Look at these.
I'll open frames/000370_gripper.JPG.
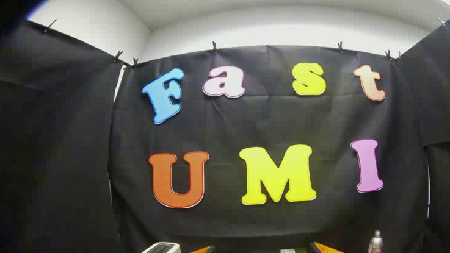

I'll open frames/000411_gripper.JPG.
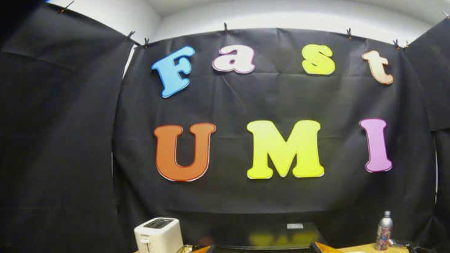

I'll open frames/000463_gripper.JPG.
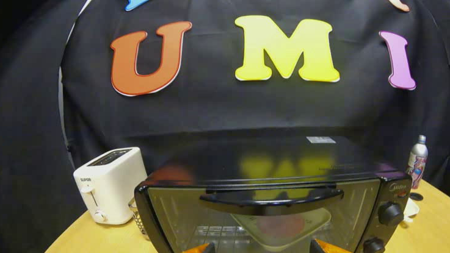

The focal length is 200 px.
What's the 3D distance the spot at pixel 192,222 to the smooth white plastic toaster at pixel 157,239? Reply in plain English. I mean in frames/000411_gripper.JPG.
That's roughly 268 millimeters.
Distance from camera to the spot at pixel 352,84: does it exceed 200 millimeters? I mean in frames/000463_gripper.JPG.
Yes.
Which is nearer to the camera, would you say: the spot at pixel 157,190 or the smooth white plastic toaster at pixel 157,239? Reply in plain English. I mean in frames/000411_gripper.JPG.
Going with the smooth white plastic toaster at pixel 157,239.
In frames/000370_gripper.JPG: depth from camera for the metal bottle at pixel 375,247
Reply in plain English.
Roughly 397 millimeters.
